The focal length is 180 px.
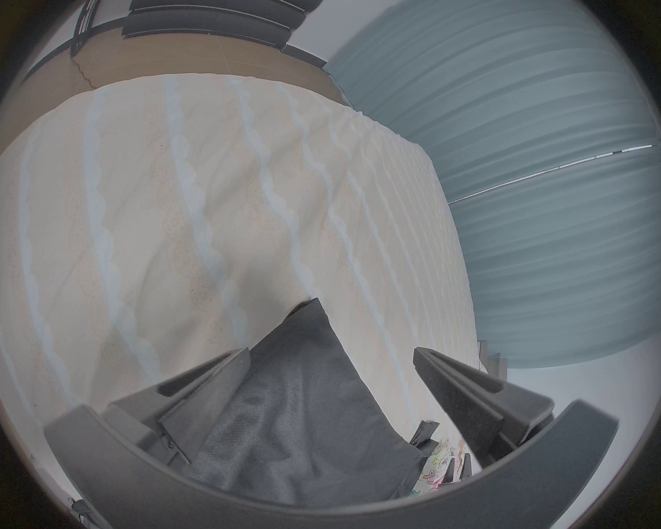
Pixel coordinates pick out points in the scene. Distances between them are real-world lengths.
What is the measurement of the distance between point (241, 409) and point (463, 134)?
154.3cm

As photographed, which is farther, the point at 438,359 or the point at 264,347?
the point at 264,347

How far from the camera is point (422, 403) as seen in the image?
299 millimetres

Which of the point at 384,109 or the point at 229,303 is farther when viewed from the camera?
the point at 384,109

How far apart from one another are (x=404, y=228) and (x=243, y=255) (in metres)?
0.32

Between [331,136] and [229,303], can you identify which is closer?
[229,303]

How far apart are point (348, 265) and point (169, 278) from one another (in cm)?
17.6

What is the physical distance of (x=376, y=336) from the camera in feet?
0.74

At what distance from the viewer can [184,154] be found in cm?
10.7

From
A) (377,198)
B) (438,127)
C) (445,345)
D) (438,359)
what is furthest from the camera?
(438,127)

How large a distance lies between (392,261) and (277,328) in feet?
0.70

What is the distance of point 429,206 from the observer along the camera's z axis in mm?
532

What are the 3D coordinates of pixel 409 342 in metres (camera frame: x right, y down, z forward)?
(0.139, 0.136, 0.281)

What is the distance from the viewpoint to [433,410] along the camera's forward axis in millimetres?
338

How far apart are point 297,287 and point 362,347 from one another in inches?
4.50

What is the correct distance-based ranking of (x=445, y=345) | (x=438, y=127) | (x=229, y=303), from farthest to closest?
1. (x=438, y=127)
2. (x=445, y=345)
3. (x=229, y=303)

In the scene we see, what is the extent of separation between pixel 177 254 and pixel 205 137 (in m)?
0.11

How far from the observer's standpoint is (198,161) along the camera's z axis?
0.12m

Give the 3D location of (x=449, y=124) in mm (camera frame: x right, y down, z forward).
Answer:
(810, -948, 867)

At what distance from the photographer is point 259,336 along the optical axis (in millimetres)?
129

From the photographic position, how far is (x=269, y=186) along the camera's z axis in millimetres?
157

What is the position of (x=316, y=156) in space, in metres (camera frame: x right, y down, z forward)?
(-0.016, -0.140, 0.209)

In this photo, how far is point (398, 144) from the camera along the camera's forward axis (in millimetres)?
477
